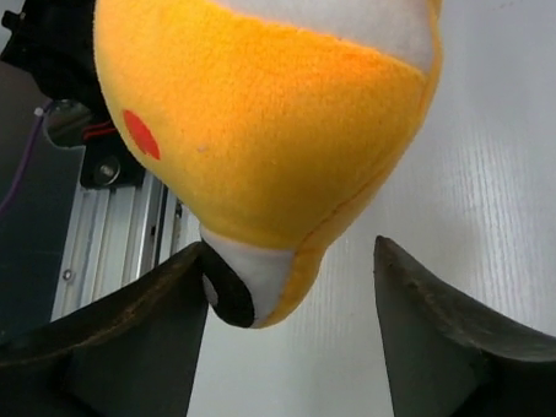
A straight line from the surface at (507, 380) to the surface at (66, 58) would be 41.1 cm long.
Looking through the camera, the surface at (507, 380) is about 5.0 cm away.
In this photo, of the surface at (366, 17) and the surface at (485, 233), the one closer to the camera is the surface at (366, 17).
From the lens, the surface at (500, 4) is about 40.2 cm away.
The surface at (498, 103) appears at a camera distance of 37.8 cm.
The vector from the surface at (498, 103) to the surface at (366, 17) has a length of 33.4 cm.
Straight-line distance, the surface at (500, 4) to the surface at (485, 233): 20.7 cm.
The scene depth at the surface at (66, 58) is 38.7 cm.
